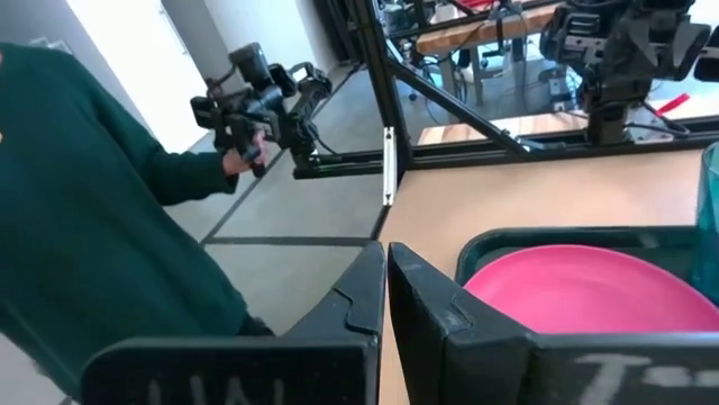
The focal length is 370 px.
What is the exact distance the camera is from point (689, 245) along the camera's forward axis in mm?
429

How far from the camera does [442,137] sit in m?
0.84

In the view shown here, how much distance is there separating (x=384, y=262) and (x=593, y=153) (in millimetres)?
667

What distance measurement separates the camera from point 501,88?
264.8 centimetres

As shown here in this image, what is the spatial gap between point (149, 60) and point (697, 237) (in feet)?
12.89

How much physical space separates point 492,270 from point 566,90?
2.02 m

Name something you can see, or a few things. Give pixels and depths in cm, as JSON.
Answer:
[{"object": "green sleeve", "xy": [184, 177], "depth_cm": 64.7}]

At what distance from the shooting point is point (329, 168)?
850 millimetres

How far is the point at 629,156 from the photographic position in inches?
23.46

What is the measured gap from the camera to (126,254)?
0.53 metres

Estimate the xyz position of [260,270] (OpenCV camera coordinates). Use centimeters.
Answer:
(-53.0, 37.6, 198.2)

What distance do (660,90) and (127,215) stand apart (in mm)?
914

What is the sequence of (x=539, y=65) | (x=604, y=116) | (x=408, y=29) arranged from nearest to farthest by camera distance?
(x=604, y=116), (x=408, y=29), (x=539, y=65)

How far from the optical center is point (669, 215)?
485 millimetres

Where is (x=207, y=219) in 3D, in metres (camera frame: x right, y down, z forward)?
(-1.088, 0.137, 2.638)

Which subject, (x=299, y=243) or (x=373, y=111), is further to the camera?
(x=373, y=111)

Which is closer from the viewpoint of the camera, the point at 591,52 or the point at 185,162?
the point at 591,52

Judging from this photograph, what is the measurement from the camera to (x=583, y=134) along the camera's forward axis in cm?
65.3
